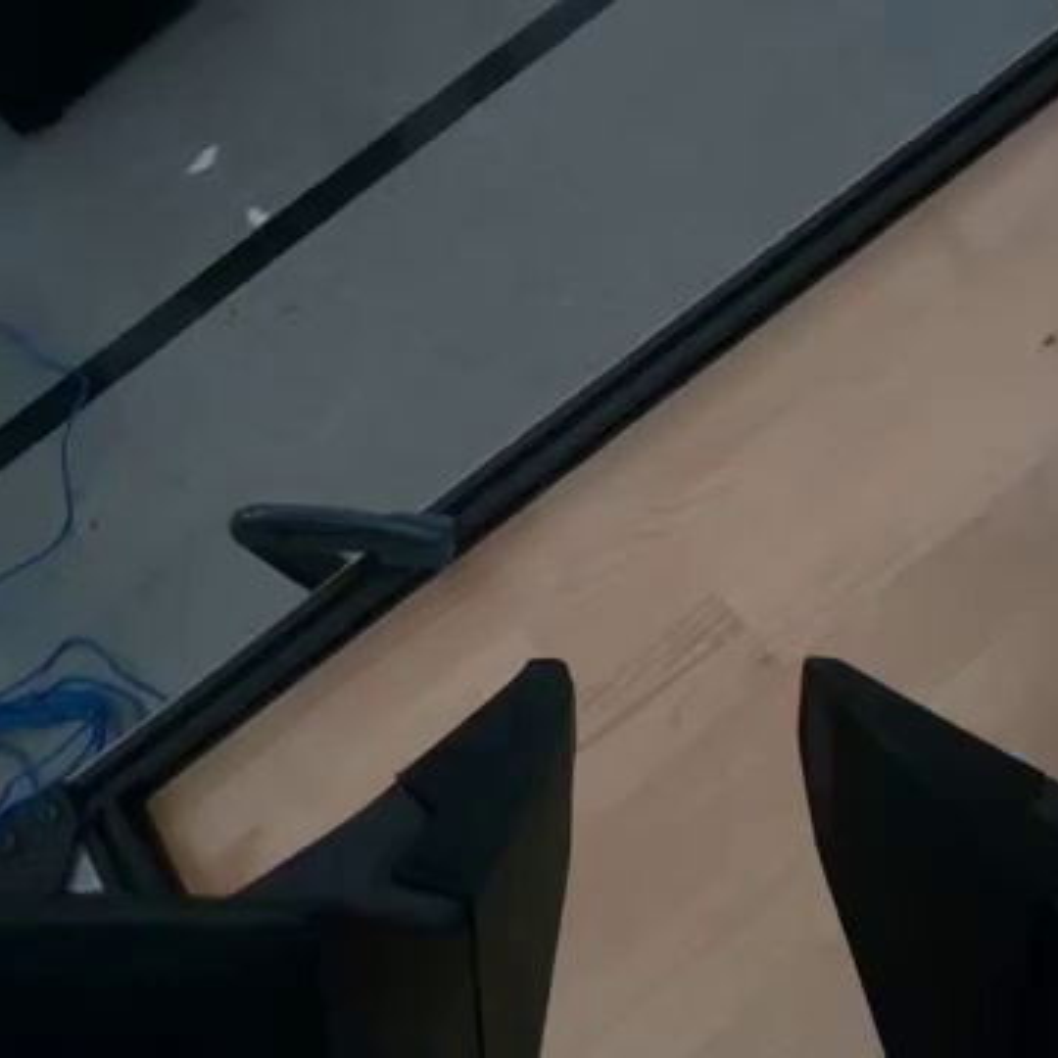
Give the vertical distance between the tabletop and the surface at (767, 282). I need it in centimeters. 1.7
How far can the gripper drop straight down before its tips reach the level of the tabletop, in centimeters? 27.3
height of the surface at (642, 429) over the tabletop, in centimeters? 0.0
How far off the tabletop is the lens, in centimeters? 38.2
